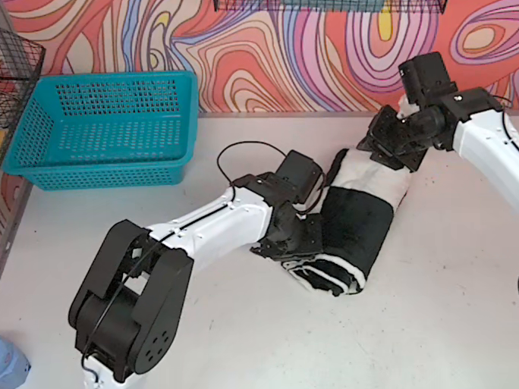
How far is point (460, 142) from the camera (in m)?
0.691
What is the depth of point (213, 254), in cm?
60.7
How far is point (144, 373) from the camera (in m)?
0.548
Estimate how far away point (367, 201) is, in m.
0.981
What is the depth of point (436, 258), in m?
1.000
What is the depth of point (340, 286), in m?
0.909
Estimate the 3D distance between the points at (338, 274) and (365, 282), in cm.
4.7
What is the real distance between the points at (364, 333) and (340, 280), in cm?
9.3
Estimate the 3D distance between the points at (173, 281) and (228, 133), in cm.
73.9
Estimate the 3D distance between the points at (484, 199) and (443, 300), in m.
0.244
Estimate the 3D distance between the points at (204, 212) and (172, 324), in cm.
13.0
